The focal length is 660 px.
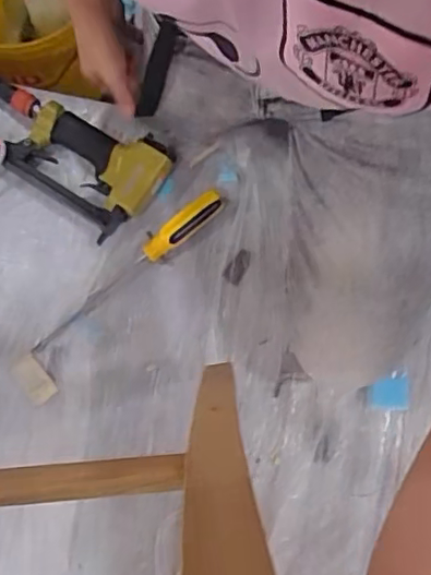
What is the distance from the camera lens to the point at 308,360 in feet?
2.31

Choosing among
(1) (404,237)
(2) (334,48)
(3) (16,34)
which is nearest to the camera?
(2) (334,48)

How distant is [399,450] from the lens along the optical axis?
779 millimetres

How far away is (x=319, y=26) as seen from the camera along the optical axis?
258 millimetres

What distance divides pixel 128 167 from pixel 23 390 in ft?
0.96

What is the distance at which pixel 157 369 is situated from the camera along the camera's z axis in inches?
30.67

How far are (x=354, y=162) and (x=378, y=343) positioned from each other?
7.15 inches

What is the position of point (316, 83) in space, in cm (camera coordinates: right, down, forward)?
(4.5, -9.0, 29.7)

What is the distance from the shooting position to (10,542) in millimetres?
731

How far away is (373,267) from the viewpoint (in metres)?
0.63

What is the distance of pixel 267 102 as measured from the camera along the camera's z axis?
26.27 inches

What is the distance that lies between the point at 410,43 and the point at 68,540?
66.6cm

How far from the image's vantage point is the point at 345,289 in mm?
652

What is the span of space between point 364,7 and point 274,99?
17.07 inches

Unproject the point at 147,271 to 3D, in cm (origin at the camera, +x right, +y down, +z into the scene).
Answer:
(-8.4, -2.0, 80.8)

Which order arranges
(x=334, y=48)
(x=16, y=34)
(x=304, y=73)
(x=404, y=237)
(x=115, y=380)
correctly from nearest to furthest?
(x=334, y=48)
(x=304, y=73)
(x=404, y=237)
(x=115, y=380)
(x=16, y=34)

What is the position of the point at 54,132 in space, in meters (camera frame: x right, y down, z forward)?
(-0.200, -0.191, 0.808)

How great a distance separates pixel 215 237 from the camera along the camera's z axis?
0.82m

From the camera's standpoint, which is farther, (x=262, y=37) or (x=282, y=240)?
(x=282, y=240)

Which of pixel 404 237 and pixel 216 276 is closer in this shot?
pixel 404 237

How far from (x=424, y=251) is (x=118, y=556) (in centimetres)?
47.2

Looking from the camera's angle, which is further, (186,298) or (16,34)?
(16,34)

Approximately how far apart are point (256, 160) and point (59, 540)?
509 millimetres
